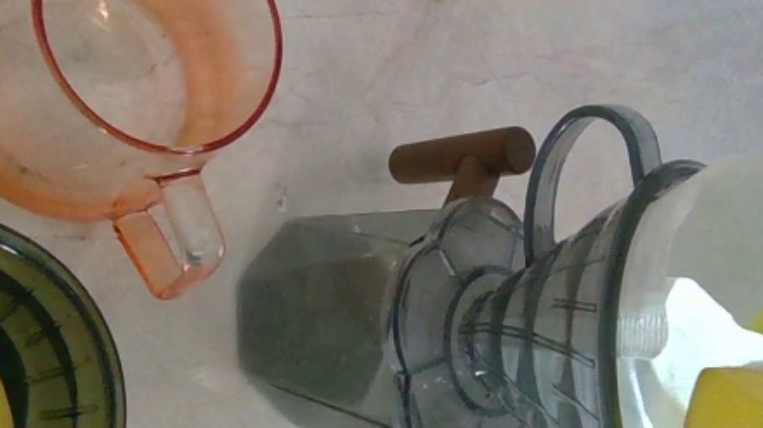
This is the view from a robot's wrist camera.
On the image's horizontal axis, does the orange pitcher near (x=92, y=77) fall left or right of the grey carafe near (x=318, y=328)? Left
in the picture, is the grey carafe near (x=318, y=328) down or up relative to the orange pitcher near (x=92, y=77)? Down
Does a 100 millimeters forward stroke of the gripper carry the fingertips past the orange pitcher near (x=92, y=77)? Nope
